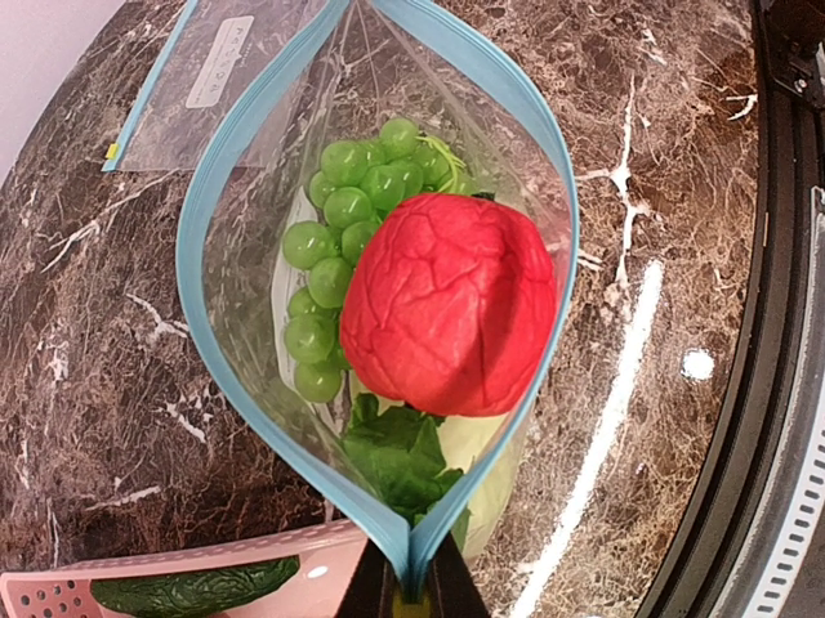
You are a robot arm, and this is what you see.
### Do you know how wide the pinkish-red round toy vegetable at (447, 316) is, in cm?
About 5.6 cm, judging by the image.

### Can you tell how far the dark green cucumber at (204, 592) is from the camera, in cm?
I'd say 20.1 cm.

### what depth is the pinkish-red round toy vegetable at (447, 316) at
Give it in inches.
That's 4.1 in.

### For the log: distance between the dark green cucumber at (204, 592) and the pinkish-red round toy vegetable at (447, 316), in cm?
Roughly 22.5 cm in a straight line.

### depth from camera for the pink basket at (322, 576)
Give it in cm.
I'd estimate 23.2 cm.

